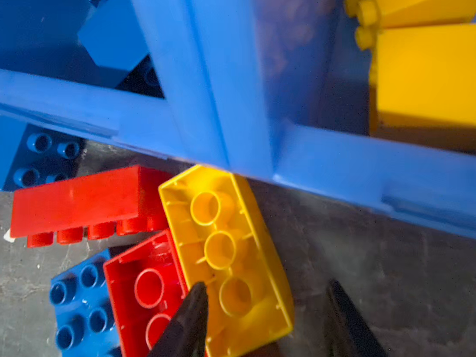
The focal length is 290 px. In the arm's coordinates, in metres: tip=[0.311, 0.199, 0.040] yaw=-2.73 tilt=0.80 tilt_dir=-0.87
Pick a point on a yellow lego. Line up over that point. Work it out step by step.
Yellow lego: at (227, 252)
Where the gripper would land: (268, 298)
Gap right in the picture ~ -0.016 m
Gap up in the picture ~ 0.014 m
Picture right, in the arm's axes = (cos(yaw), sin(yaw)) = (cos(-2.73), sin(-2.73)) = (-0.916, -0.400)
Picture up, in the arm's axes = (-sin(yaw), cos(yaw)) = (0.400, -0.916)
Move = gap right * picture right + gap up * picture up = -0.016 * (-0.916, -0.400) + 0.014 * (0.400, -0.916) = (0.020, -0.006) m
Goal = tip + move = (0.311, 0.199) + (0.020, -0.006) = (0.331, 0.193) m
Length of the move = sqrt(0.020**2 + (-0.006)**2) = 0.021 m
Already lined up (within 0.02 m)? 0.021 >= 0.02, so no
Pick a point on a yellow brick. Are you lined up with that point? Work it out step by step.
Yellow brick: at (452, 101)
Where the gripper would land: (268, 298)
Gap right in the picture ~ 0.060 m
Gap up in the picture ~ 0.056 m
Picture right, in the arm's axes = (cos(yaw), sin(yaw)) = (cos(-2.73), sin(-2.73)) = (-0.916, -0.400)
Picture up, in the arm's axes = (-sin(yaw), cos(yaw)) = (0.400, -0.916)
Move = gap right * picture right + gap up * picture up = 0.060 * (-0.916, -0.400) + 0.056 * (0.400, -0.916) = (-0.033, -0.075) m
Goal = tip + move = (0.311, 0.199) + (-0.033, -0.075) = (0.278, 0.124) m
Length of the move = sqrt((-0.033)**2 + (-0.075)**2) = 0.082 m
Lined up (within 0.02 m)? 0.082 >= 0.02, so no
